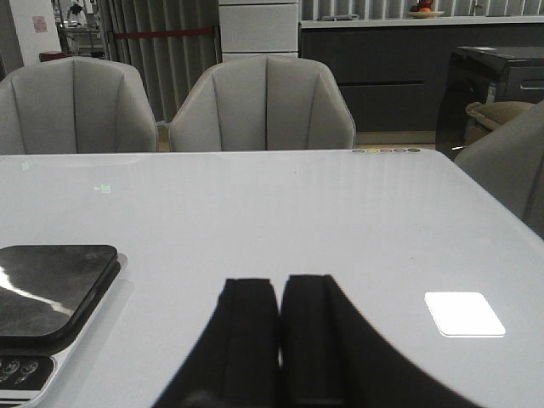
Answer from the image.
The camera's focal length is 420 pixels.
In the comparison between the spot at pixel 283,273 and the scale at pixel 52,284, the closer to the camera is the scale at pixel 52,284.
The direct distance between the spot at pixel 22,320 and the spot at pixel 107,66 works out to 945 millimetres.
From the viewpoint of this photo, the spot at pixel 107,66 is 1143 millimetres away.
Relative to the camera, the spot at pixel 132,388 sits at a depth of 327 millimetres.
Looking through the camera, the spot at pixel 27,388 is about 300 millimetres away.
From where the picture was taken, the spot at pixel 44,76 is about 1129 millimetres away.
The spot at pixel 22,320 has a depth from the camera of 347 millimetres.
